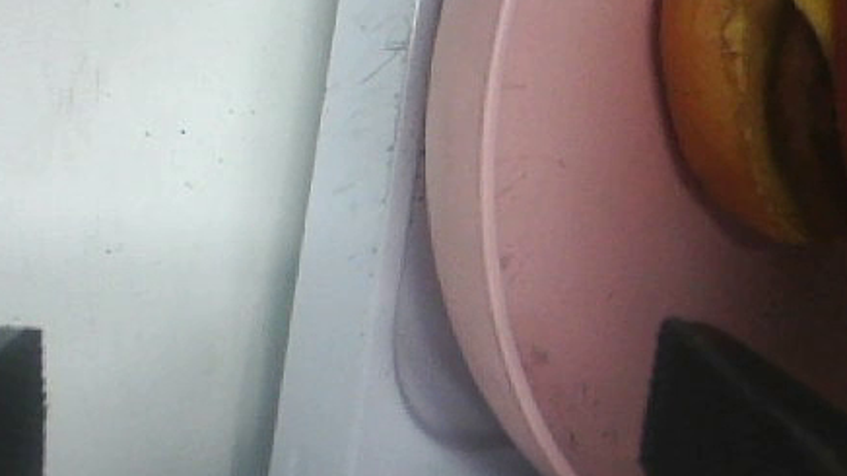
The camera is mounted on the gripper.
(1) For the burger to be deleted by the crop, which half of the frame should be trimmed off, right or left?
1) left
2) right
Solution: 2)
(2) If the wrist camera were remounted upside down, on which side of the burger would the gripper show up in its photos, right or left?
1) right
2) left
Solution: 1)
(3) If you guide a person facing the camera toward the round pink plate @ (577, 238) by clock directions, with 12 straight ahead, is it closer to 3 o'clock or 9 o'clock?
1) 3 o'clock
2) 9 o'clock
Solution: 2)
